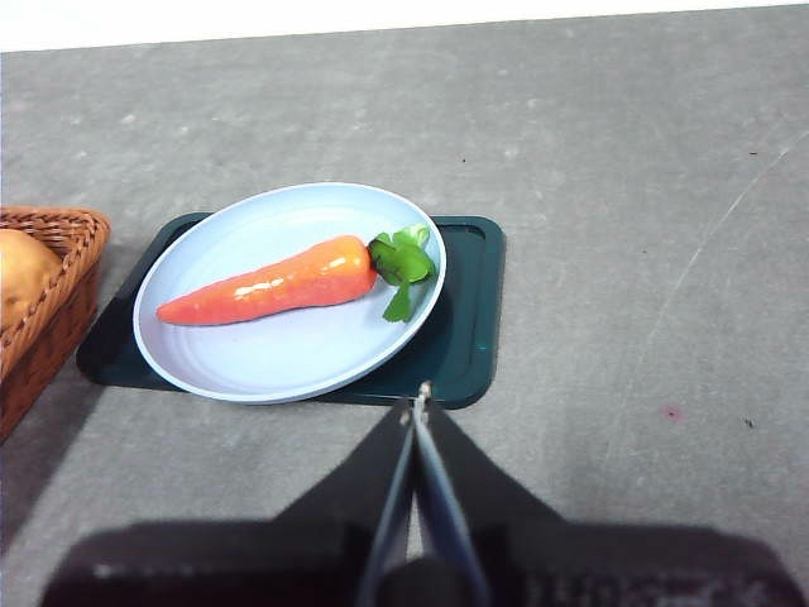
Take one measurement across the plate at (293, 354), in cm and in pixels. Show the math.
True size ≈ 19.1 cm
Edge pixels: (134, 333), (445, 255)
Size in the image = √((445 - 134)² + (333 - 255)²) = 321 px
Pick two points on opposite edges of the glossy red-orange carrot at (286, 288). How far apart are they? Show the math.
True size ≈ 12.2 cm
Edge pixels: (189, 324), (369, 259)
Size in the image = √((369 - 189)² + (324 - 259)²) = 191 px
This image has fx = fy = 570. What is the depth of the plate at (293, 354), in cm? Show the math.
Depth = focal length · true size / size in the image = 570 · 19.1 / 321 = 33.9 cm
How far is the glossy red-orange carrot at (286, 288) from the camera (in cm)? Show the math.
Depth = focal length · true size / size in the image = 570 · 12.2 / 191 = 36.4 cm
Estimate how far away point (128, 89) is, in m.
0.662
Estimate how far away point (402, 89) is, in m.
0.588
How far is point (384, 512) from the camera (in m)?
0.083
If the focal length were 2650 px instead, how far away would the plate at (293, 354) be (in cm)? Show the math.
Depth = focal length · true size / size in the image = 2650 · 19.1 / 321 = 157.7 cm
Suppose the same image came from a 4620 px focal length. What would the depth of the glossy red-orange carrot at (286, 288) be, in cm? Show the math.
Depth = focal length · true size / size in the image = 4620 · 12.2 / 191 = 295.1 cm
